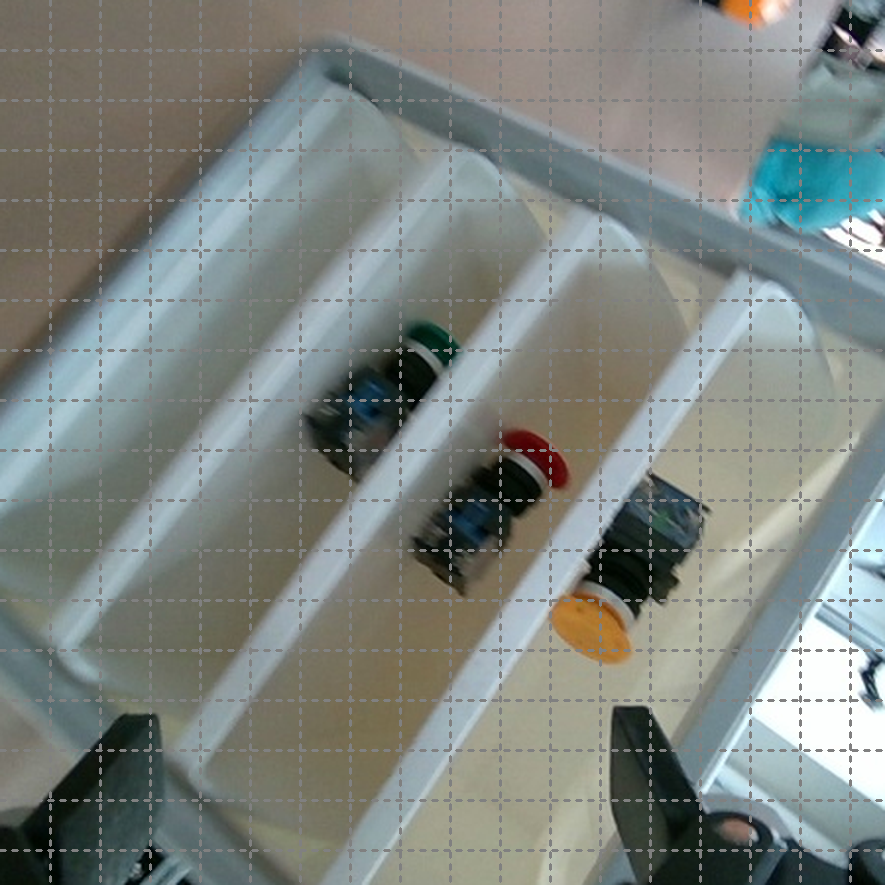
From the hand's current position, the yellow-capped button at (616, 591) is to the right.
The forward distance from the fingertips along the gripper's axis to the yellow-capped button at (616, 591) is 0.144 m.
